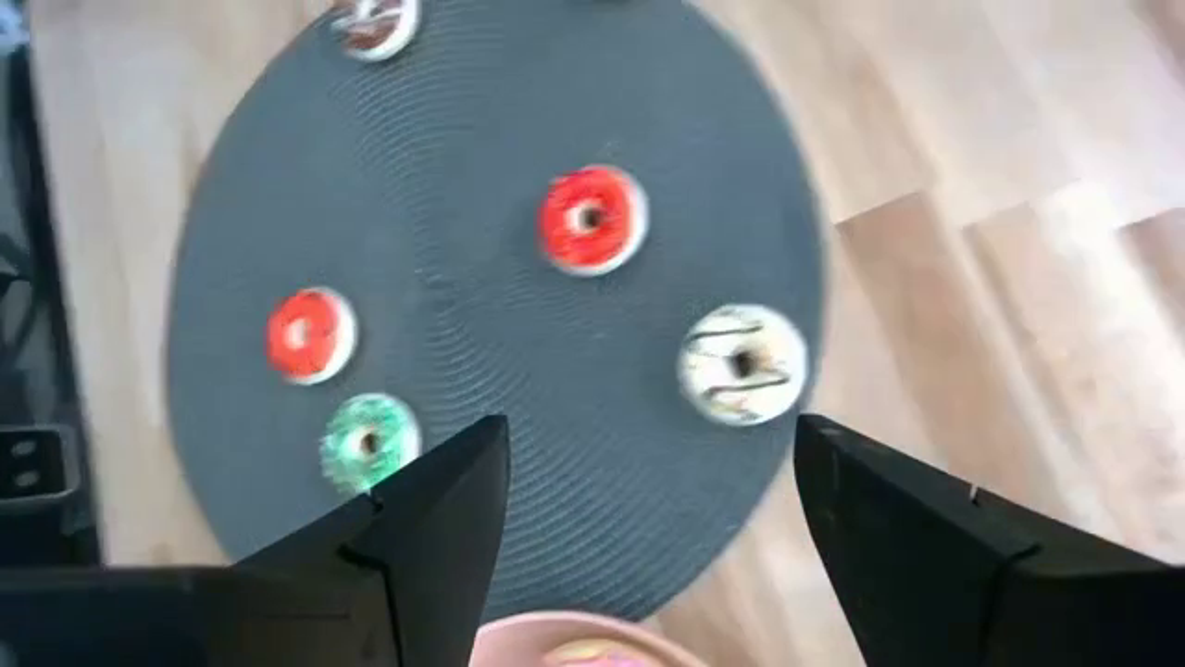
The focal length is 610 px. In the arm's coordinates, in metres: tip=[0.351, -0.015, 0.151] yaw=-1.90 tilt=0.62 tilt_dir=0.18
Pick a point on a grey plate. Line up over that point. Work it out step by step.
Grey plate: pixel (384, 165)
Going straight down, the gripper lands at: (756, 442)
Offset right in the image ≈ -0.189 m
Offset up in the image ≈ 0.149 m
Image right, in the arm's axes = (cos(yaw), sin(yaw)) = (cos(-1.90), sin(-1.90)) = (-0.323, -0.946)
Image up, in the arm's axes = (-sin(yaw), cos(yaw)) = (0.946, -0.323)
Move = offset right · image right + offset up · image up = -0.189 · (-0.323, -0.946) + 0.149 · (0.946, -0.323) = (0.202, 0.131) m
New position = tip + move = (0.351, -0.015) + (0.202, 0.131) = (0.553, 0.116) m
Distance to move = √(0.202² + 0.131²) = 0.241 m
Lined up to begin with (within 0.02 m)? 0.241 ≥ 0.02, so no
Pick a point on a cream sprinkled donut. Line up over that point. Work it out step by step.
Cream sprinkled donut: pixel (743, 354)
Going straight down, the gripper lands at: (756, 442)
Offset right in the image ≈ -0.002 m
Offset up in the image ≈ 0.035 m
Image right, in the arm's axes = (cos(yaw), sin(yaw)) = (cos(-1.90), sin(-1.90)) = (-0.323, -0.946)
Image up, in the arm's axes = (-sin(yaw), cos(yaw)) = (0.946, -0.323)
Move = offset right · image right + offset up · image up = -0.002 · (-0.323, -0.946) + 0.035 · (0.946, -0.323) = (0.034, -0.009) m
New position = tip + move = (0.351, -0.015) + (0.034, -0.009) = (0.385, -0.024) m
Distance to move = √(0.034² + (-0.009)²) = 0.035 m
Lined up to begin with (within 0.02 m)? 0.035 ≥ 0.02, so no
